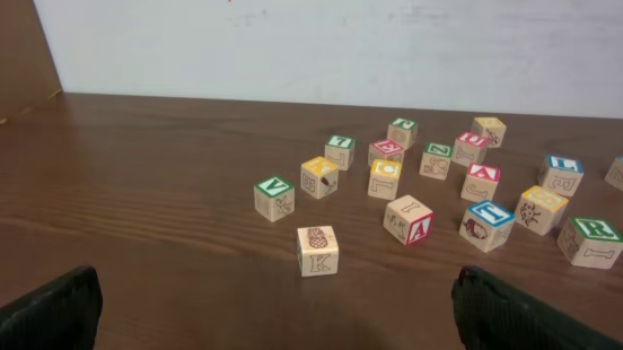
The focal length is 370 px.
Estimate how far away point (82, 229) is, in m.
0.37
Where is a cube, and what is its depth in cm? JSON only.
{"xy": [590, 242], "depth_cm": 29.5}
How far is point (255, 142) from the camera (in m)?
0.51
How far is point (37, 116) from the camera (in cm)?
60.9
